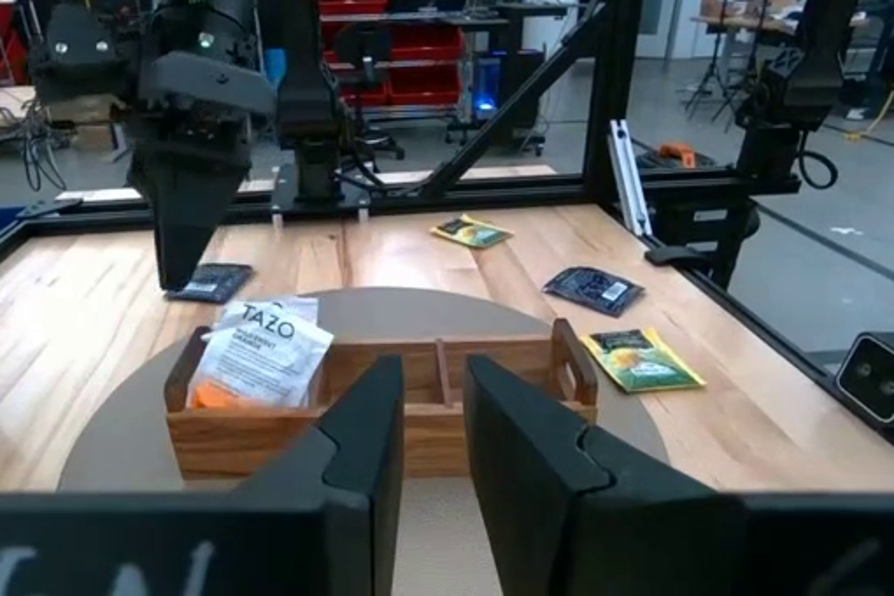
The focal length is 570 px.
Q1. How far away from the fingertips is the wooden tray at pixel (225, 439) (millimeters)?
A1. 246 mm

